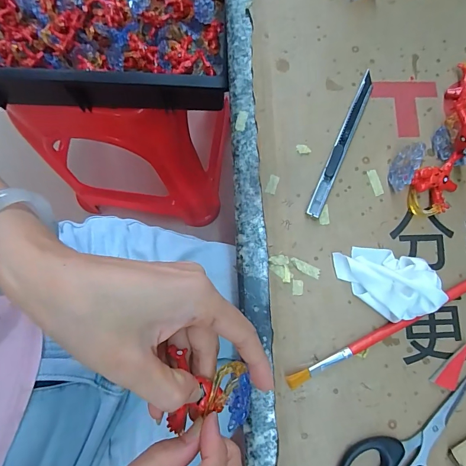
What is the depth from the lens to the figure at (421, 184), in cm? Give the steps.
Edge pixels: (415, 147), (415, 215)
Real size across the view ≈ 5.1 cm
Size in pixels = 215 − 147 = 68 px
Focal length ≈ 350 px
Distance = focal length × real size / size in pixels = 350 × 5.1 / 68 = 26.2 cm
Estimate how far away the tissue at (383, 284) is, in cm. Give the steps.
Edge pixels: (351, 248), (435, 312)
Real size across the view ≈ 7.4 cm
Size in pixels = √((435 − 351)² + (312 − 248)²) = 106 px
Distance = focal length × real size / size in pixels = 350 × 7.4 / 106 = 24.4 cm
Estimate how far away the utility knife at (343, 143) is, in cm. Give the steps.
Edge pixels: (370, 73), (311, 217)
Real size across the view ≈ 12.3 cm
Size in pixels = √((370 − 311)² + (217 − 73)²) = 156 px
Distance = focal length × real size / size in pixels = 350 × 12.3 / 156 = 27.6 cm
